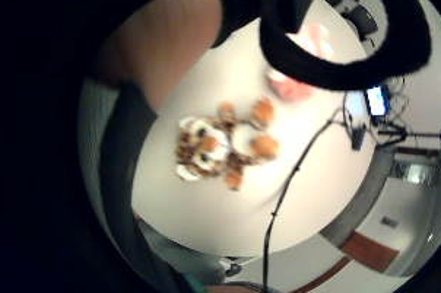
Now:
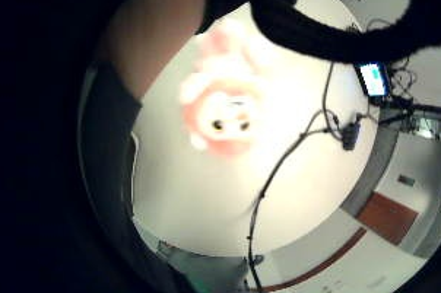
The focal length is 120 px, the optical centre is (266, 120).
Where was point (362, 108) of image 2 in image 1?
[366, 123]
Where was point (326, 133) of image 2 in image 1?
[343, 127]
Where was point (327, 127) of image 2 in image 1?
[344, 122]
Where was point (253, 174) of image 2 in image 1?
[291, 136]
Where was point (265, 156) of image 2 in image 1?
[303, 124]
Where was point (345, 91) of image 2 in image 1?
[356, 103]
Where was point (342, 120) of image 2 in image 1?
[353, 124]
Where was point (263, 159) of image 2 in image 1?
[301, 126]
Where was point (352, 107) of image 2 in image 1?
[359, 118]
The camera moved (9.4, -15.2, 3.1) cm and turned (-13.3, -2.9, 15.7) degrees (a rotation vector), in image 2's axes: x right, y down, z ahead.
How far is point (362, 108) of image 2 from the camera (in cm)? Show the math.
Match in image 1: (366, 123)
Lens distortion: too large to triangulate
Depth ≈ 31.6 cm
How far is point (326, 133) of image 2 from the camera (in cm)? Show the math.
Match in image 1: (343, 127)
Lens distortion: too large to triangulate
Depth ≈ 27.5 cm
